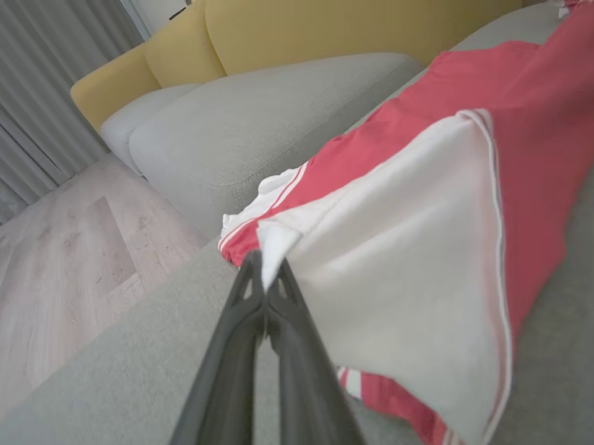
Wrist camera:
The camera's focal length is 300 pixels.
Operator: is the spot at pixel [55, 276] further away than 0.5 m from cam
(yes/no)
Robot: Yes
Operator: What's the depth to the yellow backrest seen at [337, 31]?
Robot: 0.847 m
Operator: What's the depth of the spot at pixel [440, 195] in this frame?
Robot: 0.141 m
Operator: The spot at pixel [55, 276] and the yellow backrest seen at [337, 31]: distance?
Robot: 1.504 m
